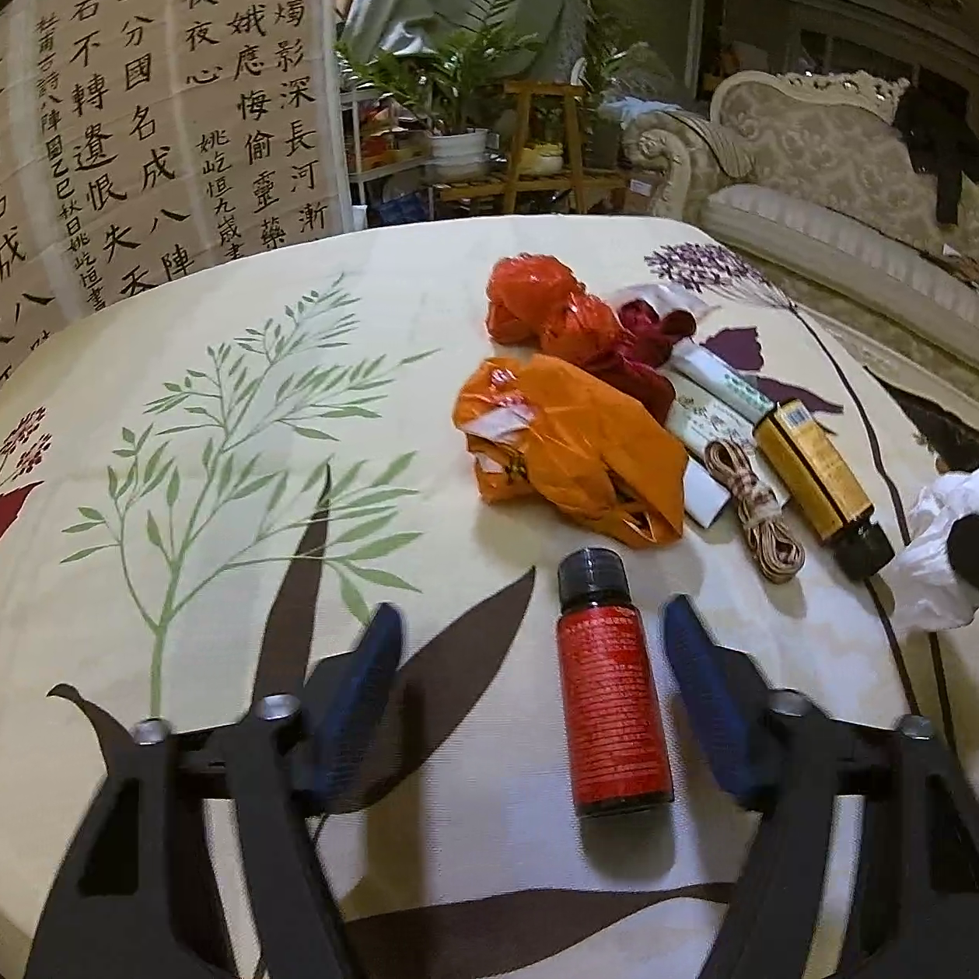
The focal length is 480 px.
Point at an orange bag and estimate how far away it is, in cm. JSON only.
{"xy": [545, 429], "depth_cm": 13.7}
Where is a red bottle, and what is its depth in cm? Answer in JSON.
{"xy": [618, 756], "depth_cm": 9.2}
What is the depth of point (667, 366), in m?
0.206
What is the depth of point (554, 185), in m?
1.078
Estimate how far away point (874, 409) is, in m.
0.211
